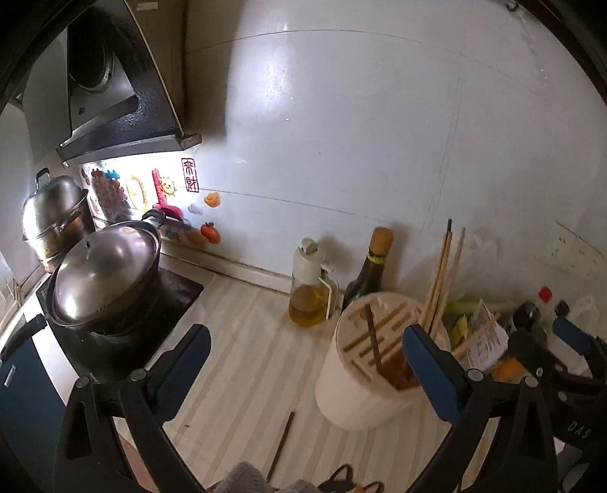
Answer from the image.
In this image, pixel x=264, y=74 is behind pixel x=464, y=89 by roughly 0.075m.
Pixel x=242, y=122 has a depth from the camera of 0.332m.
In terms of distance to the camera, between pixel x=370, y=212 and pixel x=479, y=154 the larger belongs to pixel x=370, y=212.
